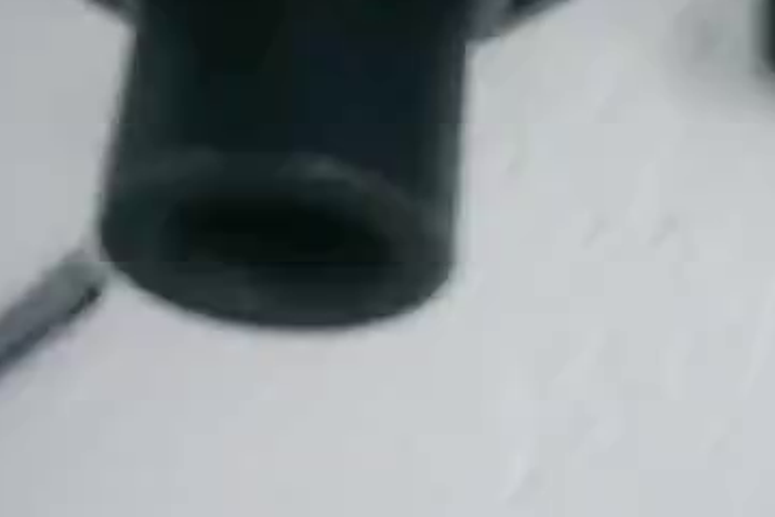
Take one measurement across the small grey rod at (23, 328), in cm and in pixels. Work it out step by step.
Physical size ≈ 1.4 cm
Edge pixels: (5, 305), (38, 347)
Size in pixels = √((38 − 5)² + (347 − 305)²) = 53 px
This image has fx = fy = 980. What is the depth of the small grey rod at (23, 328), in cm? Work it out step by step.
Depth = focal length × physical size ÷ size in pixels = 980 × 1.4 ÷ 53 = 25.9 cm
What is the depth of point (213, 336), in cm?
26.5
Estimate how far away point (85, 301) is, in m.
0.26
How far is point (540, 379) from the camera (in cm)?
28.3
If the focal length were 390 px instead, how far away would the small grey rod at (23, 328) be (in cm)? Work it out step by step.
Depth = focal length × physical size ÷ size in pixels = 390 × 1.4 ÷ 53 = 10.3 cm
